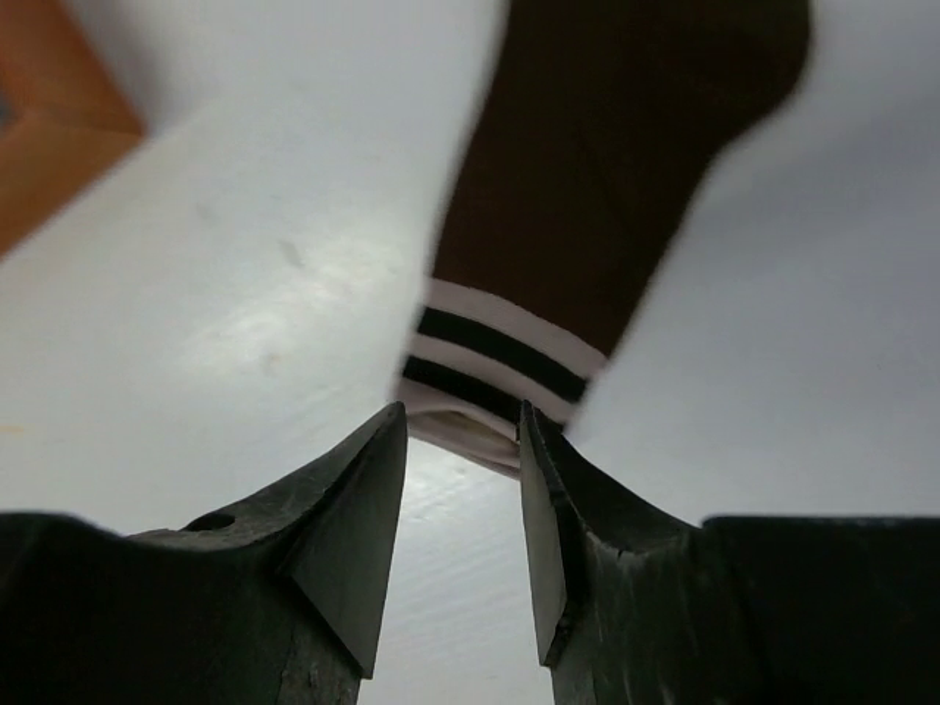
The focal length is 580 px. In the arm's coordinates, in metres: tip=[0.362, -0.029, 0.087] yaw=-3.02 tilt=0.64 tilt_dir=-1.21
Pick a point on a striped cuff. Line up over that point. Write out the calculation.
Striped cuff: at (485, 356)
Going straight down, the gripper lands at: (502, 352)
Offset right in the image ≈ -0.006 m
Offset up in the image ≈ -0.002 m
Image right, in the arm's axes = (cos(yaw), sin(yaw)) = (cos(-3.02), sin(-3.02)) = (-0.993, -0.121)
Image up, in the arm's axes = (-sin(yaw), cos(yaw)) = (0.121, -0.993)
Move = offset right * image right + offset up * image up = -0.006 * (-0.993, -0.121) + (-0.002) * (0.121, -0.993) = (0.006, 0.003) m
New position = tip + move = (0.362, -0.029) + (0.006, 0.003) = (0.368, -0.026) m
Distance to move = sqrt(0.006^2 + 0.003^2) = 0.007 m
Already lined up (within 0.02 m)? 0.007 < 0.02, so yes
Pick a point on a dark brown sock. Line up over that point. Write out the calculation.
Dark brown sock: at (614, 102)
Going straight down, the gripper lands at: (502, 352)
Offset right in the image ≈ 0.037 m
Offset up in the image ≈ 0.085 m
Image right, in the arm's axes = (cos(yaw), sin(yaw)) = (cos(-3.02), sin(-3.02)) = (-0.993, -0.121)
Image up, in the arm's axes = (-sin(yaw), cos(yaw)) = (0.121, -0.993)
Move = offset right * image right + offset up * image up = 0.037 * (-0.993, -0.121) + 0.085 * (0.121, -0.993) = (-0.026, -0.089) m
New position = tip + move = (0.362, -0.029) + (-0.026, -0.089) = (0.336, -0.118) m
Distance to move = sqrt((-0.026)^2 + (-0.089)^2) = 0.093 m
Already lined up (within 0.02 m)? 0.093 >= 0.02, so no
